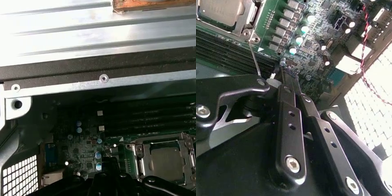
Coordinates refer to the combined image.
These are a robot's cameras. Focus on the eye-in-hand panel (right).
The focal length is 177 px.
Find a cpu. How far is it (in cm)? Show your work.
Pixel: (222, 2)
Edges: (200, 0), (240, 5)
Apparent span = √((240 − 200)² + (5 − 0)²) = 40 px
Physical span ≈ 4.1 cm
Depth = focal length × physical span ÷ apparent span = 177 × 4.1 ÷ 40 = 18.1 cm
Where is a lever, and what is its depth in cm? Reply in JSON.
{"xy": [256, 65], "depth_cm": 21.9}
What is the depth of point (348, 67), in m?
0.191
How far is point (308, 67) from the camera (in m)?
0.228
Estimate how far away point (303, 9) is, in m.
0.184
